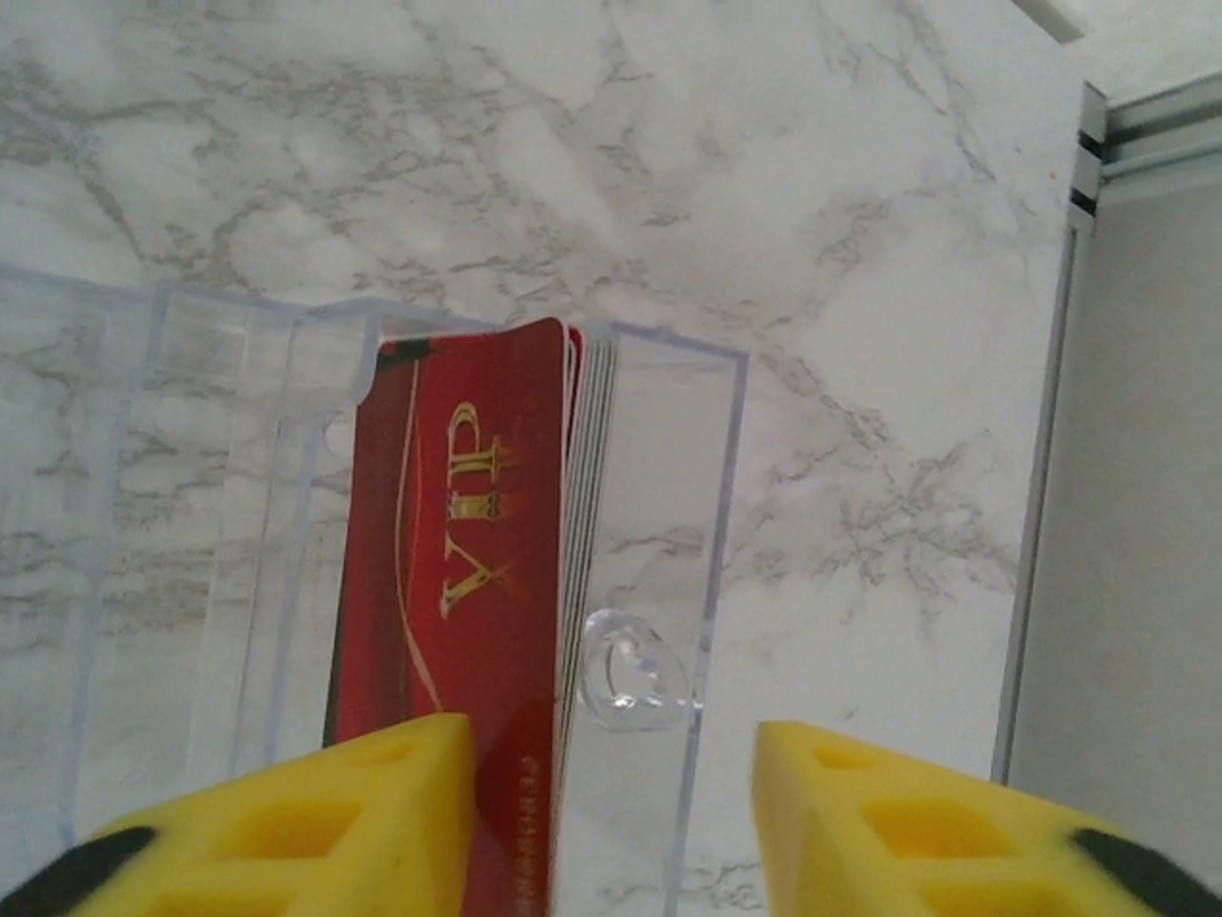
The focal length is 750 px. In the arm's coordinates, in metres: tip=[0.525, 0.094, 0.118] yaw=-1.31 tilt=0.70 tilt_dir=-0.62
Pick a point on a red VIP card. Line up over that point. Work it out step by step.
Red VIP card: at (451, 564)
Spot straight below the gripper: (382, 611)
Offset right in the picture ≈ -0.013 m (measured parallel to the ground, though from here the point appears right of the landing spot)
Offset up in the picture ≈ 0.022 m
Picture right, in the arm's axes = (cos(yaw), sin(yaw)) = (cos(-1.31), sin(-1.31)) = (0.258, -0.966)
Picture up, in the arm's axes = (-sin(yaw), cos(yaw)) = (0.966, 0.258)
Move = offset right × picture right + offset up × picture up = -0.013 × (0.258, -0.966) + 0.022 × (0.966, 0.258) = (0.018, 0.018) m
Target = tip + move = (0.525, 0.094) + (0.018, 0.018) = (0.543, 0.112) m
Distance to move = √(0.018² + 0.018²) = 0.025 m
Lined up before moving (within 0.02 m)? 0.025 ≥ 0.02, so no
